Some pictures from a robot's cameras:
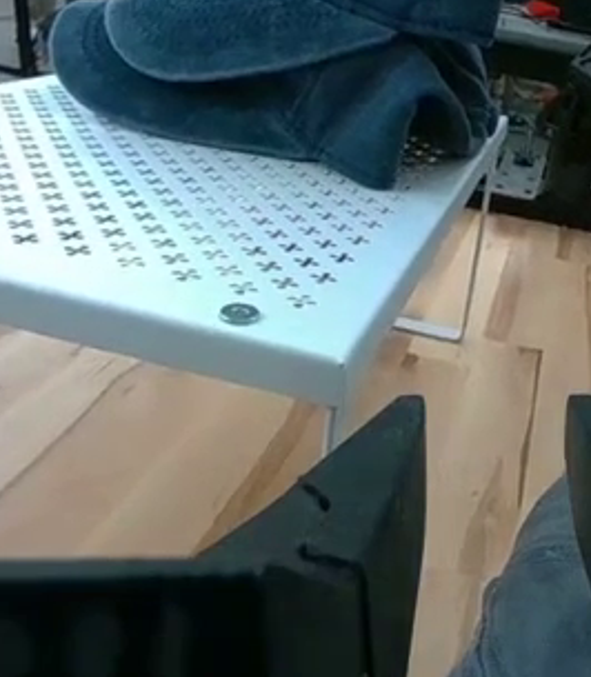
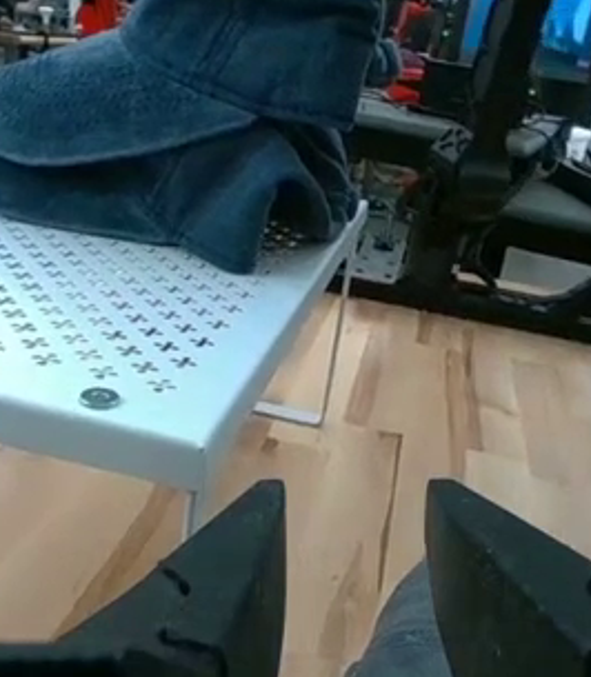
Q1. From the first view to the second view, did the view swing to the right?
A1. yes

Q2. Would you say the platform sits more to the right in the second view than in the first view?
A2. no

